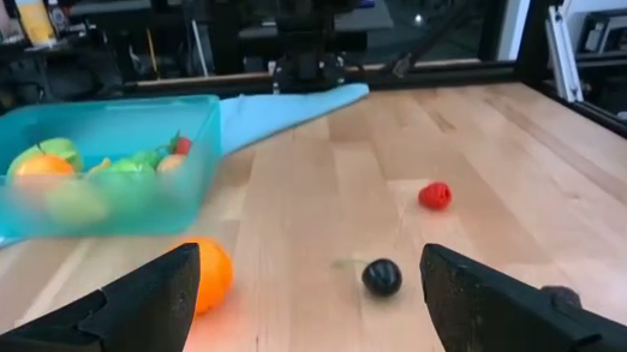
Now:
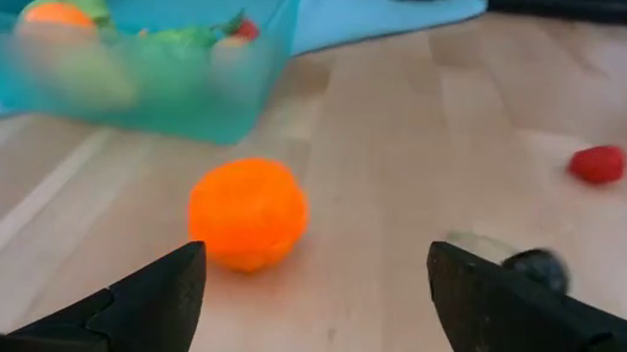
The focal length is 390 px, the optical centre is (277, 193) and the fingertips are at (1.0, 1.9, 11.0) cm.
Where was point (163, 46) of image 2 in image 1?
[123, 172]
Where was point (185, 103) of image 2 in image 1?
[144, 209]
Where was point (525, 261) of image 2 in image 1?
[374, 269]
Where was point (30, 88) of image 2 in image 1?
[26, 221]
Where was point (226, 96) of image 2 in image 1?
[173, 199]
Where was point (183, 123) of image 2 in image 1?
[145, 223]
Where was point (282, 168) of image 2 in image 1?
[218, 242]
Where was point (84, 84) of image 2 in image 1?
[68, 210]
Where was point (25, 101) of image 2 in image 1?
[22, 231]
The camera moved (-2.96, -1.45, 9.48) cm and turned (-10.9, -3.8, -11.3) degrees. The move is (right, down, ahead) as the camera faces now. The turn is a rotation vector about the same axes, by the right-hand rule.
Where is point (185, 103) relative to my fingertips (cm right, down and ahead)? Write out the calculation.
Match in image 1: (144, 209)
Lens distortion: small
Without the rotation = (144, 209) rotated by (10.9, 3.8, 11.3) degrees = (177, 111)
Parallax in x = 177 − 185 = -8 px, too small to triangulate
Depth ≈ 22.8 cm
Right of the camera = (x − centre x) × depth ÷ focal length = (185 − 277) × 22.8 ÷ 390 = -5.4 cm
Down from the camera = (y − centre y) × depth ÷ focal length = (103 − 193) × 22.8 ÷ 390 = -5.3 cm
Offset = (right, down, depth) − fingertips = (-5.4, -5.3, 22.8) − (1.0, 1.9, 11.0) = (-6.4, -7.2, 11.8) cm
Between the fingers? no
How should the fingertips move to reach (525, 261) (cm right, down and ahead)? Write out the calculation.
Match in image 1: (374, 269)
Lens distortion: small
Without the rotation = (374, 269) rotated by (10.9, 3.8, 11.3) degrees = (390, 215)
Parallax in x = 390 − 525 = -135 px
Pixels from centre = 390 − 277 = 113 px
Depth = (focal length × move right − pixels from centre × move ahead) ÷ parallax = (390 × (-2.96) − 113 × 9.48) ÷ (-135) = (-1154.4 − 1071.24) ÷ (-135) = -2225.64 ÷ (-135) = 16.5 cm
Right of the camera ≈ 10.7 cm
Down from the camera ≈ 2.9 cm
Offset = (right, down, depth) − fingertips = (10.7, 2.9, 16.5) − (1.0, 1.9, 11.0) = (9.7, 1.0, 5.5) cm
Between the fingers? no
